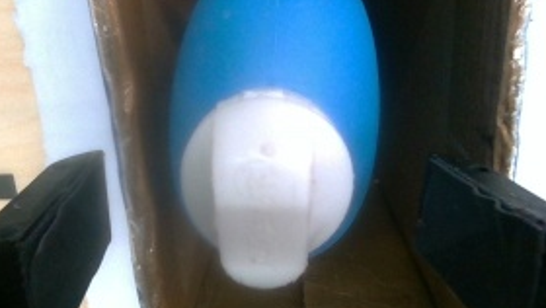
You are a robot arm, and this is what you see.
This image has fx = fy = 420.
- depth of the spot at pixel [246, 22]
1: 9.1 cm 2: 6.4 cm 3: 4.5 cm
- 1
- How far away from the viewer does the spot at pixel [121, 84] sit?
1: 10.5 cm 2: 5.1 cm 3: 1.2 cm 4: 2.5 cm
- 1
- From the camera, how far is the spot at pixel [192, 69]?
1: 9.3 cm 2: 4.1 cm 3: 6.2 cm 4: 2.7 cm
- 1
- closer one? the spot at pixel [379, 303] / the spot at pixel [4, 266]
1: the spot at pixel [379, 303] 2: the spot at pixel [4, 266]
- 2
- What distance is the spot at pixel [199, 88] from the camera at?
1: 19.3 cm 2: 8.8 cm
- 2
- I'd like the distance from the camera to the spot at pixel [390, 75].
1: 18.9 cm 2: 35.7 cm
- 1
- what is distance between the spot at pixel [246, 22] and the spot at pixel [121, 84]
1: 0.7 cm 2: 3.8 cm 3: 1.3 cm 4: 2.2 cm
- 2
